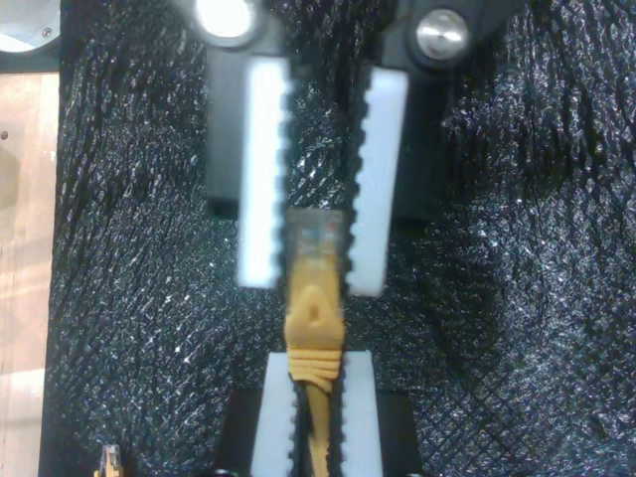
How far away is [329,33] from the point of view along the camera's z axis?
1.232 feet

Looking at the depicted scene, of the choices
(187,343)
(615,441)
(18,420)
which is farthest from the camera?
(18,420)

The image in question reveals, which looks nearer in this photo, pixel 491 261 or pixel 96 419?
pixel 491 261

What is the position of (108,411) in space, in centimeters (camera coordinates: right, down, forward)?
(-13.8, 11.2, 38.8)

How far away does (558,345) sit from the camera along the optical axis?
0.336 metres

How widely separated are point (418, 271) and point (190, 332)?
0.483 ft

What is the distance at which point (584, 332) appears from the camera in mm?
334

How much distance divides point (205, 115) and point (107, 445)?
0.218m

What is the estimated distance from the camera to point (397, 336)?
0.354m

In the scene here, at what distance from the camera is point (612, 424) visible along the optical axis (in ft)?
1.074

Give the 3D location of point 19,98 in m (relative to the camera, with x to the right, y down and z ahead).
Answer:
(-0.254, -0.114, 0.506)

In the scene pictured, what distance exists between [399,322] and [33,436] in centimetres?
30.7

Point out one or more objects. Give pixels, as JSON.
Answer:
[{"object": "clear plug", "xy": [318, 233]}]

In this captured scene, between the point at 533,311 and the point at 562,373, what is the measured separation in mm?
36

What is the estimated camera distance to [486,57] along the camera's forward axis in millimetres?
356

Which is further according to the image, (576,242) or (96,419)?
(96,419)

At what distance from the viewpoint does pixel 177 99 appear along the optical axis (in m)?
0.391

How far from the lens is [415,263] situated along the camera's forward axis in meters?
0.355
